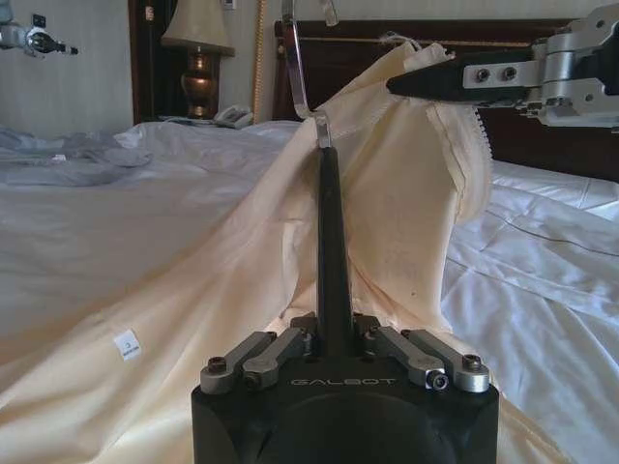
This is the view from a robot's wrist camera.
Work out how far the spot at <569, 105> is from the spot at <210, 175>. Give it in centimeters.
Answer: 95.1
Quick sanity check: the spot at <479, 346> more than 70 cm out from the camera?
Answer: No.
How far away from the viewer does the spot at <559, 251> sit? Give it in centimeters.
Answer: 68.3
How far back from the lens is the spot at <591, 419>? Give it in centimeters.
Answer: 36.1
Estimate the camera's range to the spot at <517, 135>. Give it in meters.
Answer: 1.503
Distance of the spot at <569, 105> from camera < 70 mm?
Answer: No.
